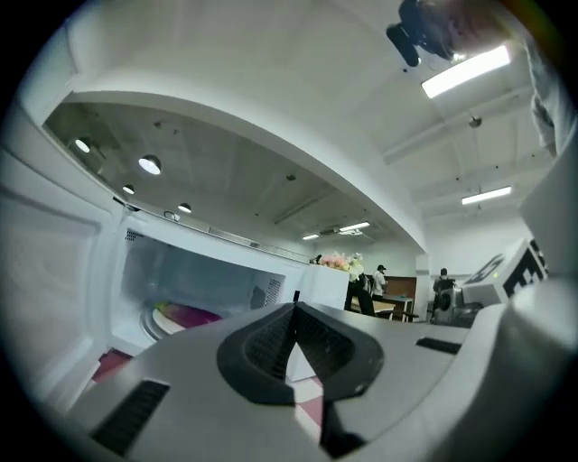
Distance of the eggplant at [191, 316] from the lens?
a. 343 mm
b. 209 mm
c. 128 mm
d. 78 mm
b
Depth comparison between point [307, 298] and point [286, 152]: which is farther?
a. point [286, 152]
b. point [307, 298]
a
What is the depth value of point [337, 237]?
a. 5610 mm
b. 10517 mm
a
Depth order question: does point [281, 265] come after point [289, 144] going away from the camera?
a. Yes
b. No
b
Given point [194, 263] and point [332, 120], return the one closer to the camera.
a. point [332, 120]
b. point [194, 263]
b
